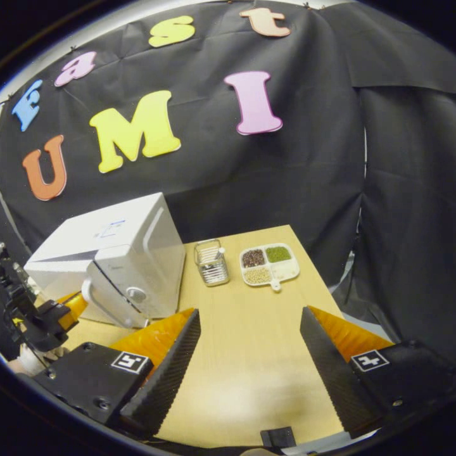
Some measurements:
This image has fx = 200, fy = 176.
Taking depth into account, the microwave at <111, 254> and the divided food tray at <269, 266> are 16.2 inches apart.
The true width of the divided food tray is 6.5 inches.
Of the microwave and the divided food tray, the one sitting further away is the divided food tray.
